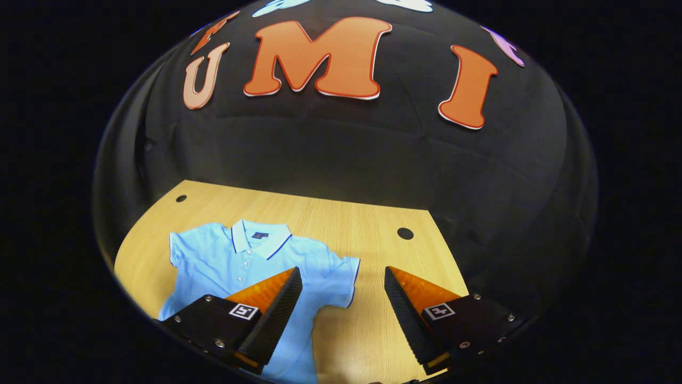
does the pale wooden table @ 373,224 sit closer to the lens than the light-blue short-sleeved polo shirt @ 250,266 does
Answer yes or no.
No

Which is closer to the camera if you compare the surface at 386,308 and the surface at 333,156?
The surface at 386,308

The surface at 343,228 — depth?
About 453 mm

Report the depth value at the surface at 340,252.
About 381 mm

is the surface at 318,245 further away than 200 mm from cam
Answer yes or no.
Yes

